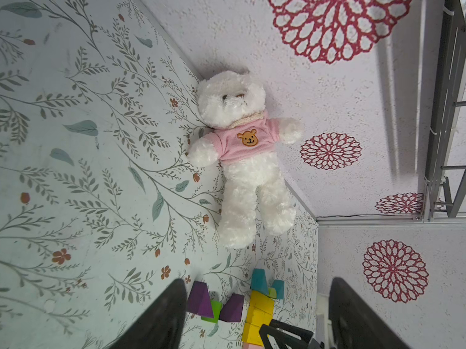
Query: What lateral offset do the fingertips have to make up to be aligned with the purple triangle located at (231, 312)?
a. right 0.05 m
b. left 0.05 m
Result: b
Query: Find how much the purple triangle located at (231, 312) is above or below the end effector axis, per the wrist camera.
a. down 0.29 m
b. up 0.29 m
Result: a
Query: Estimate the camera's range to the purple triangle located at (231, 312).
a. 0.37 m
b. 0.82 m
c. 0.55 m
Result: a
